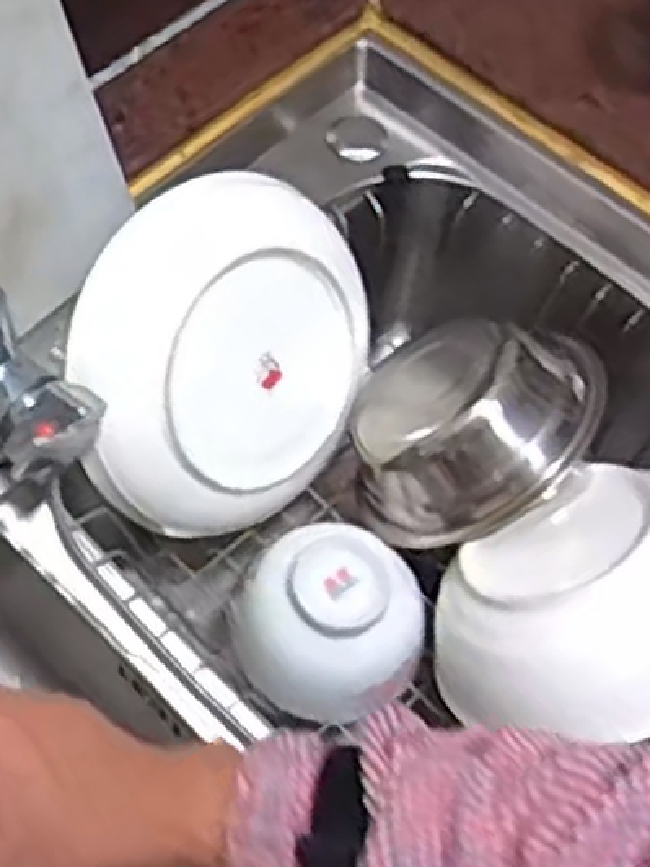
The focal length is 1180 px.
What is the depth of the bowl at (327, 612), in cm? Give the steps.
Opposite edges: (331, 521), (331, 727)
True size ≈ 11.3 cm
Size in the image = 727 - 521 = 206 px
Distance = focal length * true size / size in the image = 1180 * 11.3 / 206 = 64.7 cm
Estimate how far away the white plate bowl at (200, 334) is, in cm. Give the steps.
Opposite edges: (218, 171), (218, 537)
True size ≈ 20.2 cm
Size in the image = 537 - 171 = 366 px
Distance = focal length * true size / size in the image = 1180 * 20.2 / 366 = 65.1 cm
